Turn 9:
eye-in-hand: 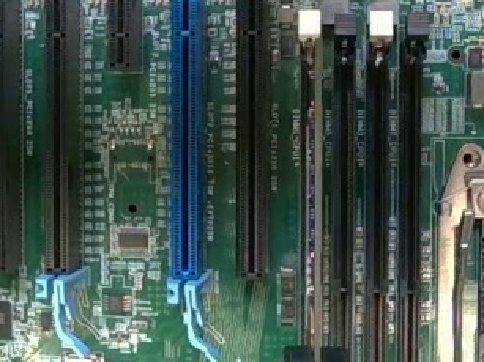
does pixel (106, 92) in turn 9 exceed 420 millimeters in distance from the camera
no

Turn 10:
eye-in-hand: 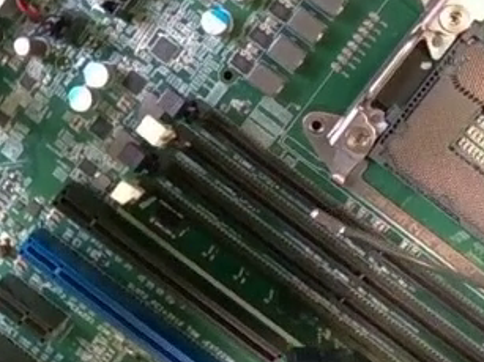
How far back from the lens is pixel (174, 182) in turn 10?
203 millimeters

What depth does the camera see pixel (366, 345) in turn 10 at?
207 millimeters

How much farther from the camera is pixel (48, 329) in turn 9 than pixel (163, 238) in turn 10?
35 millimeters

